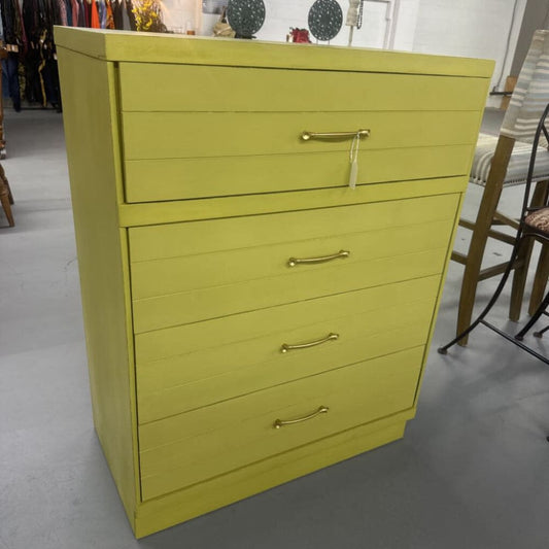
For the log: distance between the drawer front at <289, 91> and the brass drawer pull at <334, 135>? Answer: about 0.14 m
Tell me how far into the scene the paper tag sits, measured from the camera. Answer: about 1.69 m
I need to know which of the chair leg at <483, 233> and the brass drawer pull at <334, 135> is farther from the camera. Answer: the chair leg
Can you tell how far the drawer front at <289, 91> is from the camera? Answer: about 1.55 m
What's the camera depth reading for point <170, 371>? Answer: about 1.67 m
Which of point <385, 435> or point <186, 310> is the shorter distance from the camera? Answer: point <186, 310>
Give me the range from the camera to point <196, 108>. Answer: about 1.48 m
